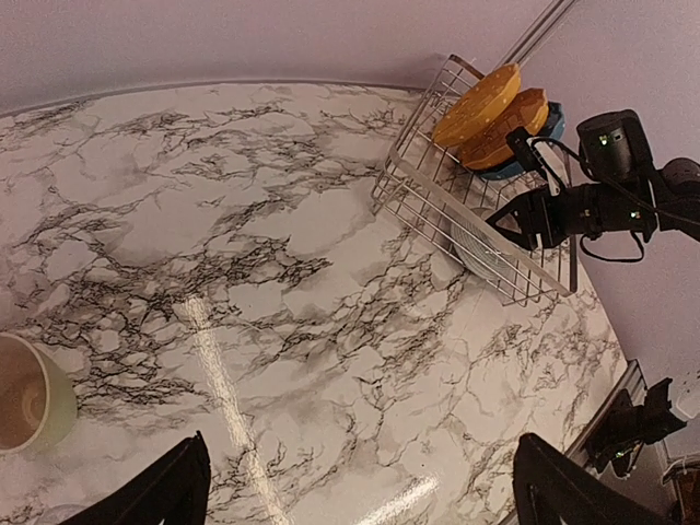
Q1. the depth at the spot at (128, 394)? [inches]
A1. 10.8 in

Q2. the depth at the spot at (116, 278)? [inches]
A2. 12.2 in

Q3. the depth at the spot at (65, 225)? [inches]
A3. 12.0 in

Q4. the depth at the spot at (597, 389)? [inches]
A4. 21.3 in

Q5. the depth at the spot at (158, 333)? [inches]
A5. 12.2 in

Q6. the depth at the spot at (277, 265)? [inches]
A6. 15.5 in

